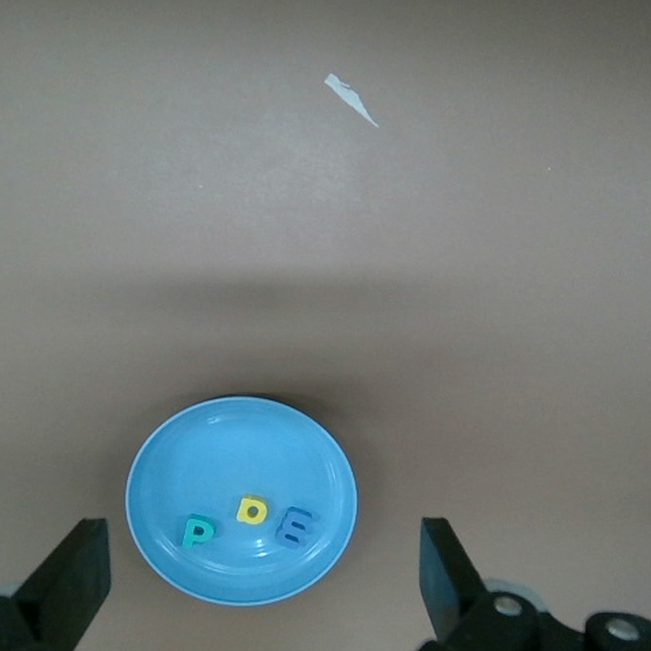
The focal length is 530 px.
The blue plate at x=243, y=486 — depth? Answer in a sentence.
Looking through the camera, the blue plate at x=243, y=486 is about 18.5 inches away.
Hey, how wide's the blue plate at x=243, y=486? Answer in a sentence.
For the blue plate at x=243, y=486, the width is 7.8 inches.
